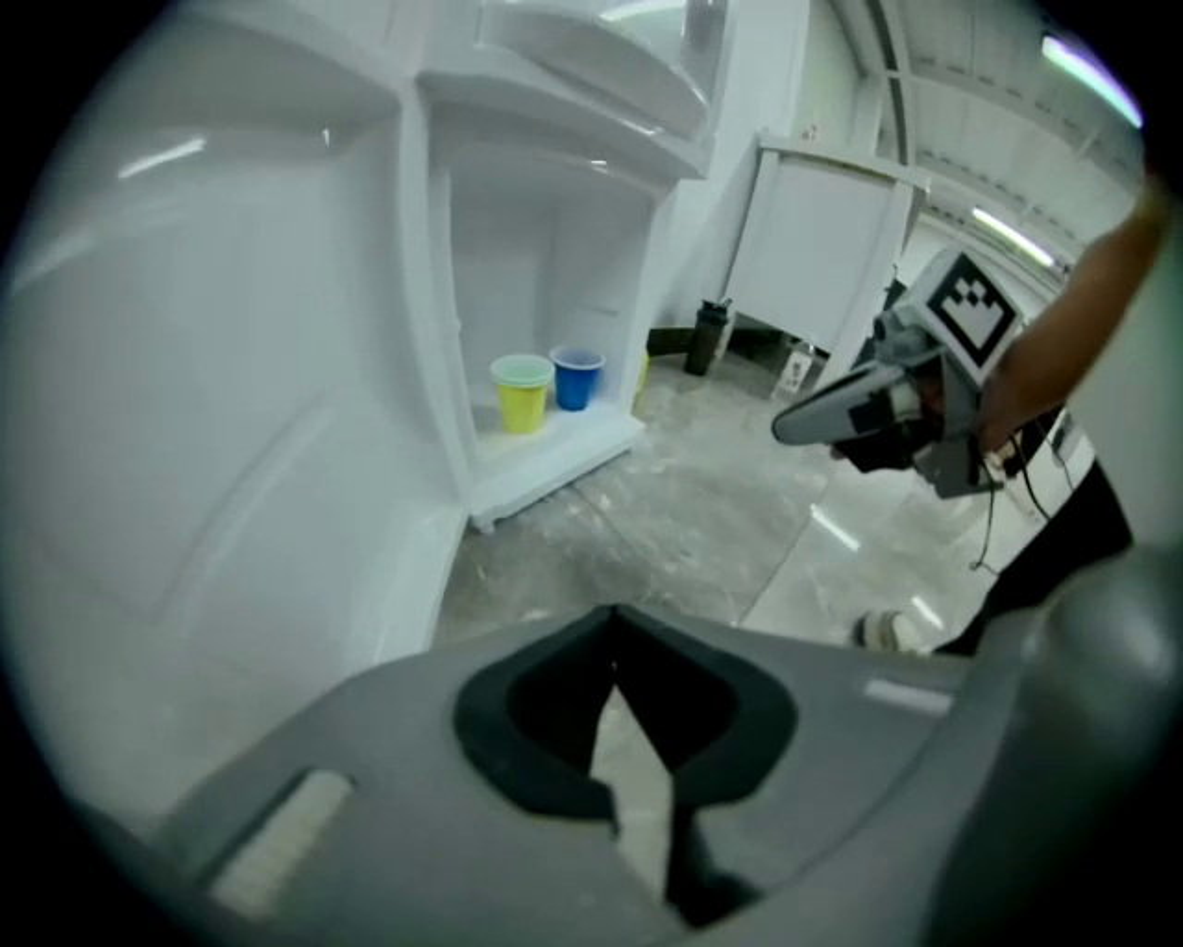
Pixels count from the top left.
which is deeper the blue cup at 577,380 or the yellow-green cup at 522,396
blue cup
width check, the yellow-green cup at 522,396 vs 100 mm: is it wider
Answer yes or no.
No.
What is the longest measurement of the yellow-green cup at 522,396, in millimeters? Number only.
102
